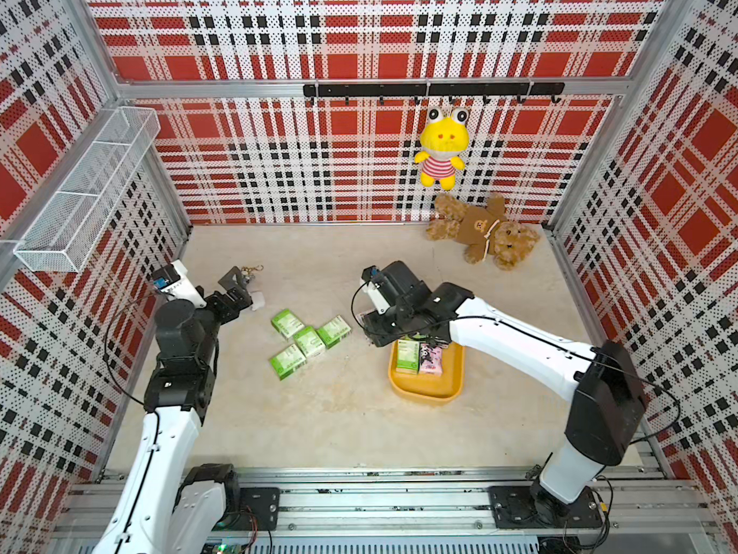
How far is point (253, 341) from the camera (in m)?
0.983
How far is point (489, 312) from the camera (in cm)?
56.0
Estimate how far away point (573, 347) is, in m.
0.484
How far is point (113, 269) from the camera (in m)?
0.920
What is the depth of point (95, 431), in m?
0.858
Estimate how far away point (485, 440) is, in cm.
83.6
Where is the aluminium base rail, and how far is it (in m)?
(336, 519), 0.743 m
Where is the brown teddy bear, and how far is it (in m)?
(486, 232), 1.113 m
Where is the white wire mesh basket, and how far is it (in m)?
(66, 233), 0.704 m
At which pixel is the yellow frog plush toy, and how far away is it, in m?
(440, 161), 1.003 m
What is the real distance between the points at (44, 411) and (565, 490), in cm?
90.4
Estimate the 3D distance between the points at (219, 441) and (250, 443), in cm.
6.7
